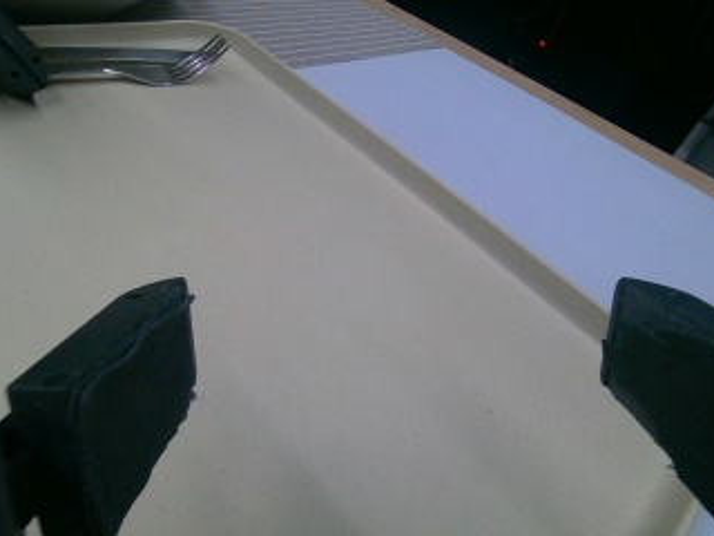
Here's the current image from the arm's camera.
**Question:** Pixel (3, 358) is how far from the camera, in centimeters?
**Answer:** 14.8 centimeters

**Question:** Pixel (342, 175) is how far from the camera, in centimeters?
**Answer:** 25.9 centimeters

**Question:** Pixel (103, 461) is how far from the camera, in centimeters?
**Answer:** 6.3 centimeters

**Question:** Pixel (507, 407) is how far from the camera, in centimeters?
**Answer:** 17.6 centimeters

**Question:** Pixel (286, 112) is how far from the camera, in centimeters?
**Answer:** 29.4 centimeters

